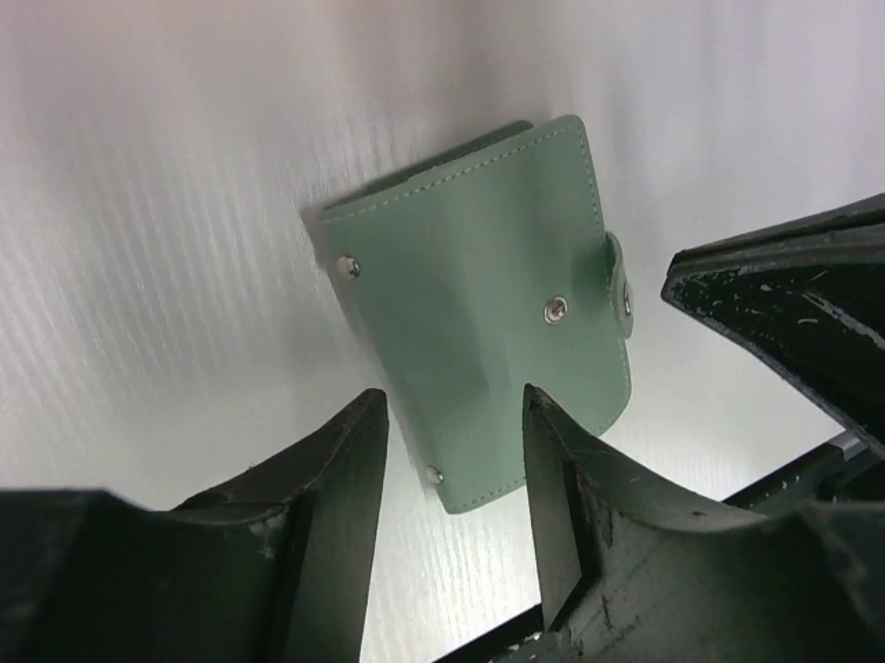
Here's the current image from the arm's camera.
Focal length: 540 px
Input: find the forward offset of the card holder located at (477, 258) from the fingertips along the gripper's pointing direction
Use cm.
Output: 3.5 cm
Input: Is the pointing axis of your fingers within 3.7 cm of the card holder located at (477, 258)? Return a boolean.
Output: True
